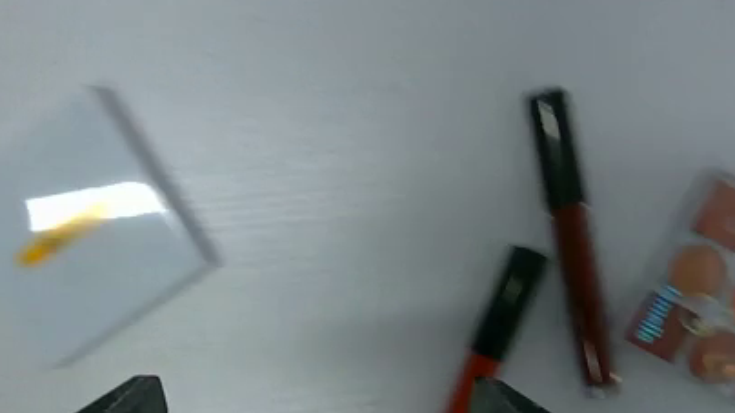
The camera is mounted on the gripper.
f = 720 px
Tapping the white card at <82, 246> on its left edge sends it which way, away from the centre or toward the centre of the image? toward the centre
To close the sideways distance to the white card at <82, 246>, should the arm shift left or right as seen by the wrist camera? left
